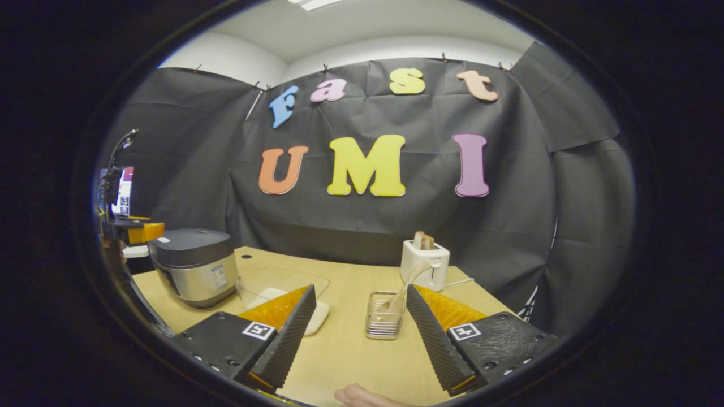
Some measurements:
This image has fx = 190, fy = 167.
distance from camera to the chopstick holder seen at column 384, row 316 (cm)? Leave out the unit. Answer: 31.1
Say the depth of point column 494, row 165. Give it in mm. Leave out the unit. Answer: 613
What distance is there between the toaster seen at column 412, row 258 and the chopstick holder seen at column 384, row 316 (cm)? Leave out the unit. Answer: 29.4
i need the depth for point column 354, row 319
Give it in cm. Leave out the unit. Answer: 39.4
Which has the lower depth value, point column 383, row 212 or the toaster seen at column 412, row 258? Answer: toaster seen at column 412, row 258
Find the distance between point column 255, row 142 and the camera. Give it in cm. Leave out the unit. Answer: 99.9
